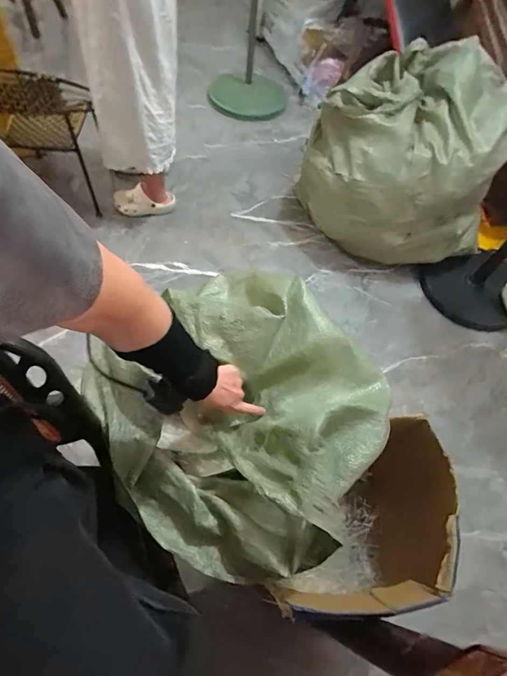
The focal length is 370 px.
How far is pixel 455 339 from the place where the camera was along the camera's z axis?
137.3 cm

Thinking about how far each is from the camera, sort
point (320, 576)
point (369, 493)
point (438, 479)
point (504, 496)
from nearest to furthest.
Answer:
point (438, 479) → point (320, 576) → point (369, 493) → point (504, 496)

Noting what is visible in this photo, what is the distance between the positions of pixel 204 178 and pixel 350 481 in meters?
1.60

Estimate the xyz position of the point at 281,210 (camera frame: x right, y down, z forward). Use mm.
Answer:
(123, -554, 1658)

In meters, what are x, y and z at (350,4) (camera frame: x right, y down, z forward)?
(0.480, -1.646, 1.921)

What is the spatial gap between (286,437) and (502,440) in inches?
42.32

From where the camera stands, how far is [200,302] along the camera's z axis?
25.55 inches

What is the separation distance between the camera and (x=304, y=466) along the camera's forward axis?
0.51 m

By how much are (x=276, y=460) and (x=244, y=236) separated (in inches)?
46.72

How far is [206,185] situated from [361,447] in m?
1.50

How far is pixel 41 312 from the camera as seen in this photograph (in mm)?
249

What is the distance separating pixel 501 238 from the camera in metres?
1.79

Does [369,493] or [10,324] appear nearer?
[10,324]

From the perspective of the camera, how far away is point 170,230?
5.020 ft

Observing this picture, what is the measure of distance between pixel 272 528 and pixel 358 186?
1.12 meters

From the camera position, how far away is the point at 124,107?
1164 mm

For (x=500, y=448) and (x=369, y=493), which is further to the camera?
(x=500, y=448)

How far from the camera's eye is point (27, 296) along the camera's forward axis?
0.770ft

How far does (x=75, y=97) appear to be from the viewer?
3.962 feet

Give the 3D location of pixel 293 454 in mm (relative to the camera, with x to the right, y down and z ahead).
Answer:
(58, 170, 528)

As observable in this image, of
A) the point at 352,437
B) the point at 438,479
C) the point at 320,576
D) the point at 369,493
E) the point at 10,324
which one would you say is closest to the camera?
the point at 10,324

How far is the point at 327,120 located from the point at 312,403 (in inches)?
43.13

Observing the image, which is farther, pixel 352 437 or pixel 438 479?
pixel 438 479
